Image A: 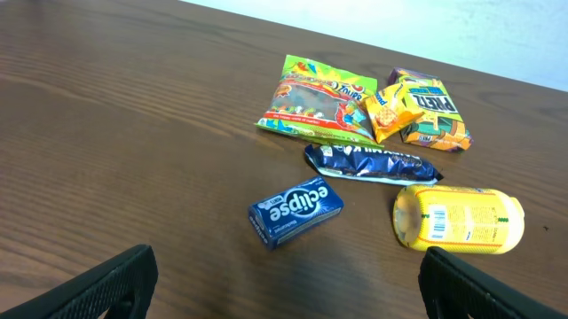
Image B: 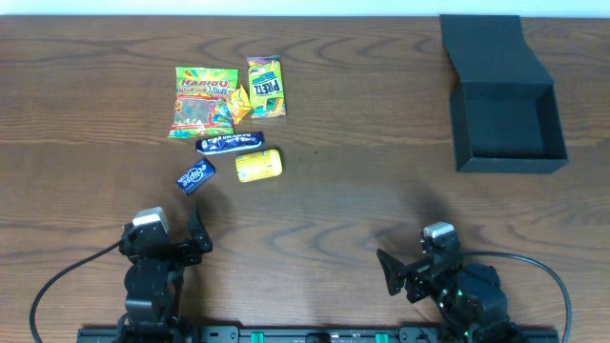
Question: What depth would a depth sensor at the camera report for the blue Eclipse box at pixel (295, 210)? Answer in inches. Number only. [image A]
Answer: 9.7

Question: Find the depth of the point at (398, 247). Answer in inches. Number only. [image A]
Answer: 10.3

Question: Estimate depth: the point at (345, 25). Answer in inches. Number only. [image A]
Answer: 22.8

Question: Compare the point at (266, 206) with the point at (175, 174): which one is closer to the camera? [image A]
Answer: point at (266, 206)

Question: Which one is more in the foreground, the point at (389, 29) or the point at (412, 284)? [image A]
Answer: point at (412, 284)

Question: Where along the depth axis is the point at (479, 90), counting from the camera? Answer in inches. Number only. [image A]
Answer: 19.7

